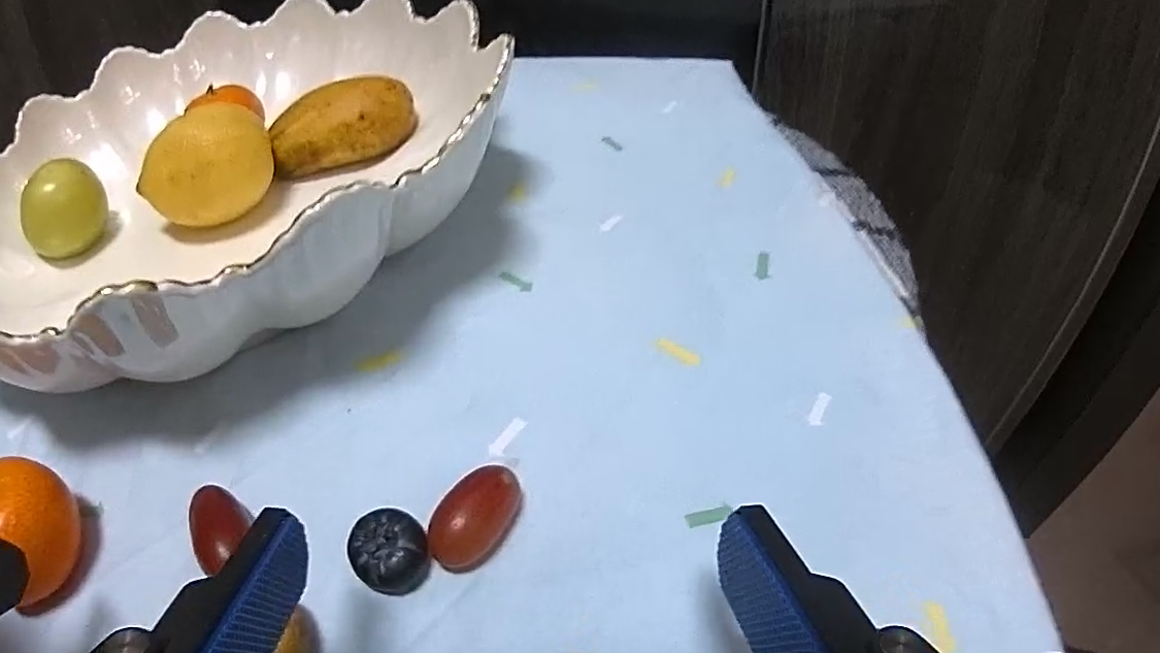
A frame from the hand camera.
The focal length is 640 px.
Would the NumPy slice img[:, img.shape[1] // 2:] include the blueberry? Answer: No
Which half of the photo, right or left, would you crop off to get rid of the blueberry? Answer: Left
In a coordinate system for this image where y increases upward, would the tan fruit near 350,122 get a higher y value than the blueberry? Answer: Yes
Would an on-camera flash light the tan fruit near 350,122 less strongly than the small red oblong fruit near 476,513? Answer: Yes
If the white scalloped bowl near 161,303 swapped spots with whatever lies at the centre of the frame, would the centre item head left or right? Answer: Left
